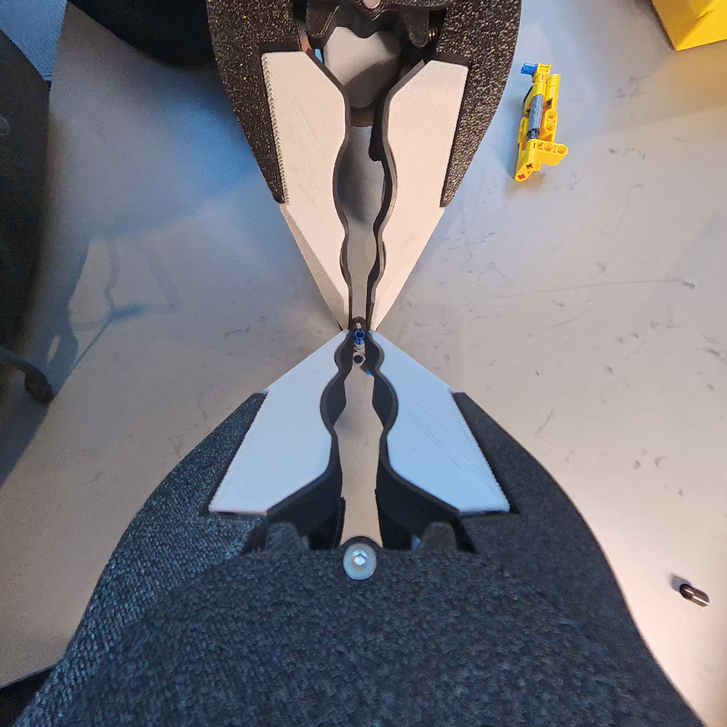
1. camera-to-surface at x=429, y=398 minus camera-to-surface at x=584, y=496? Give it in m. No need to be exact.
-0.07 meters, approximately.
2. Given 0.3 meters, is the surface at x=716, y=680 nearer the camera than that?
Yes.
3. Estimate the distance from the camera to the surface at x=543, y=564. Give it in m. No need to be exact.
Its depth is about 0.05 meters.
